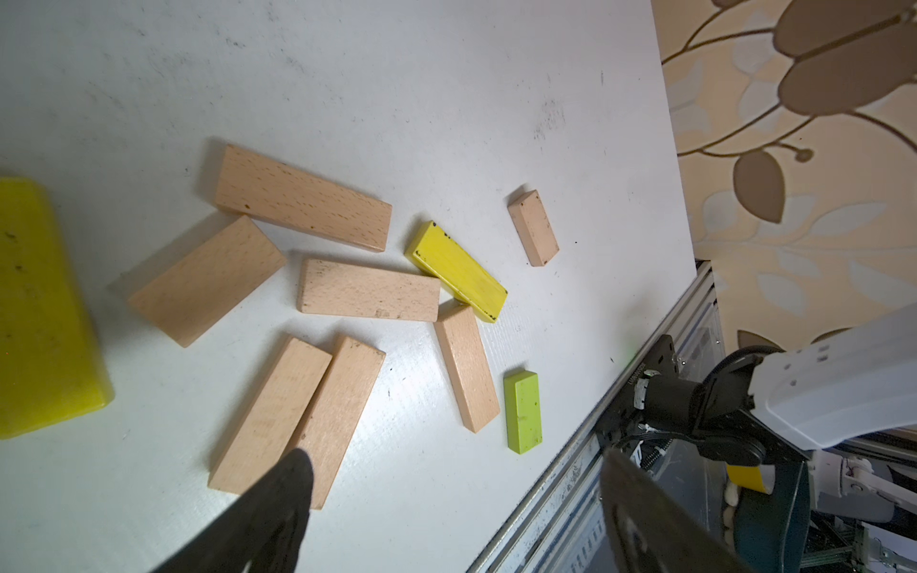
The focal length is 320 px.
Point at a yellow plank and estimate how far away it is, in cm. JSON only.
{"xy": [434, 251], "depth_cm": 22.2}
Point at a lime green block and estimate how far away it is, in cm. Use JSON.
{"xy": [520, 385], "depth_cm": 27.2}
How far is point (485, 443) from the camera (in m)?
0.266
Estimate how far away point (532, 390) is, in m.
0.279
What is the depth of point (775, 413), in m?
0.272
